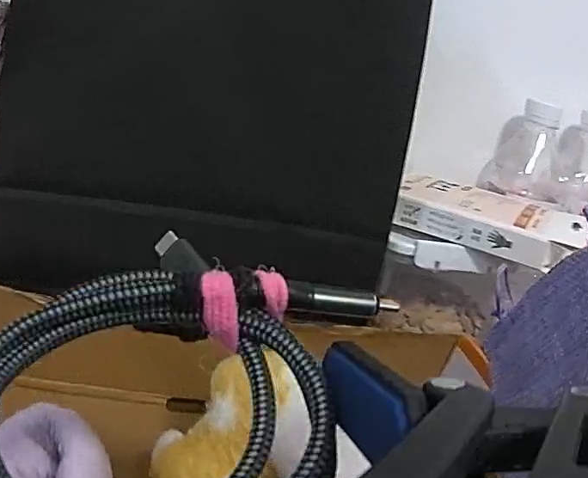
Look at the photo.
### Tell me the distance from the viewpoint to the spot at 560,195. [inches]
20.5 in

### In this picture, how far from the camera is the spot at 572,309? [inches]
7.6 in

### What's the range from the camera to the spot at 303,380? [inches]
5.8 in

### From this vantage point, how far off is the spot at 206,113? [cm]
37.0 cm

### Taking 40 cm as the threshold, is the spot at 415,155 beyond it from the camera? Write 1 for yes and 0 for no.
1

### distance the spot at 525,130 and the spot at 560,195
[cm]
6.5 cm

